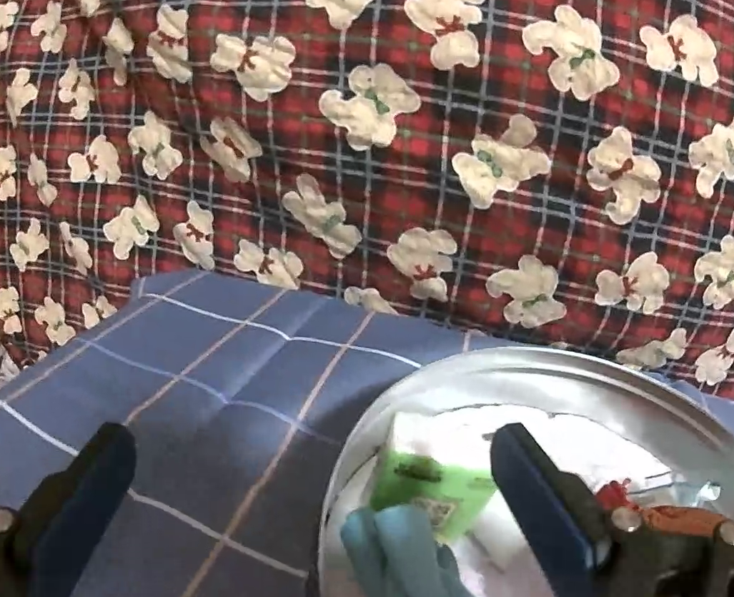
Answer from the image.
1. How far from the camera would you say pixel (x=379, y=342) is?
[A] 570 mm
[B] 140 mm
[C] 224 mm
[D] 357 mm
D
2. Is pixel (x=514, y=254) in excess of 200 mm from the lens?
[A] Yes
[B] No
A
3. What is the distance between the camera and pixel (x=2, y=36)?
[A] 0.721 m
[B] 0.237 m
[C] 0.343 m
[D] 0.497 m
C
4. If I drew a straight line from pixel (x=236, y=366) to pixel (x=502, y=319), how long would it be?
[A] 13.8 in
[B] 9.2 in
B
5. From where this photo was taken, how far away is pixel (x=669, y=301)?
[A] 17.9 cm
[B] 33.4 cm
B
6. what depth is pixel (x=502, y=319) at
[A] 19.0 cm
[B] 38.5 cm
B
